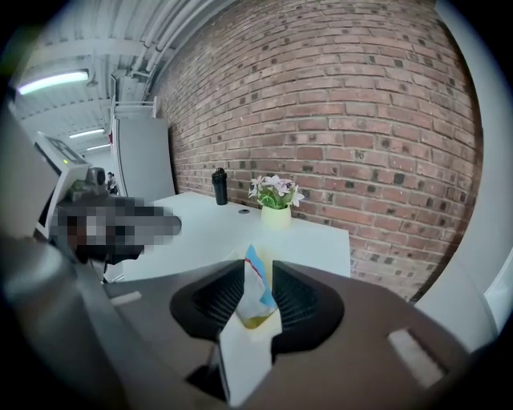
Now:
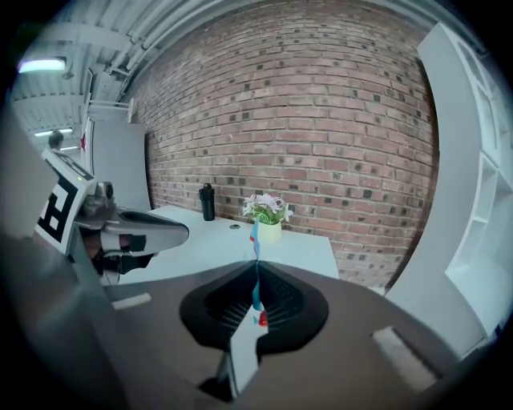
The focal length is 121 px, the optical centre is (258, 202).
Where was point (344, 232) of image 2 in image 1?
[369, 226]
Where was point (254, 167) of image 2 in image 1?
[265, 149]
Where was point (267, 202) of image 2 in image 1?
[273, 183]
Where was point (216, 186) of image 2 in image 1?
[230, 171]
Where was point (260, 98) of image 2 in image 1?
[268, 76]
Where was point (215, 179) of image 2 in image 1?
[228, 164]
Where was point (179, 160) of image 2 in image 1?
[198, 148]
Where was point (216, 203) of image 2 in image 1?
[230, 188]
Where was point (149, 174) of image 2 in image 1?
[174, 163]
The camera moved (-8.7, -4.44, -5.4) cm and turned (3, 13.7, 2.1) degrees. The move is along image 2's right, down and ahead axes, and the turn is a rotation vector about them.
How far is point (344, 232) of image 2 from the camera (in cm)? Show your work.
Match in image 1: (369, 226)
Lens distortion: too large to triangulate
Depth by eye ≈ 52.2 cm
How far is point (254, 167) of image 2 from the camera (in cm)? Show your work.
Match in image 1: (265, 149)
Lens distortion: small
Without the rotation = (265, 149) rotated by (-3, -13.7, -2.1) degrees = (234, 156)
Shift in x = 234 - 254 = -20 px
Pixels from centre = 234 - 258 = -24 px
Depth = (focal length * move right - pixels from centre * move ahead) / shift = (121 * (-8.7) - (-24) * (-5.4)) / (-20) = (-1052.7 - 129.6) / (-20) = -1182.3 / (-20) = 59.1 cm
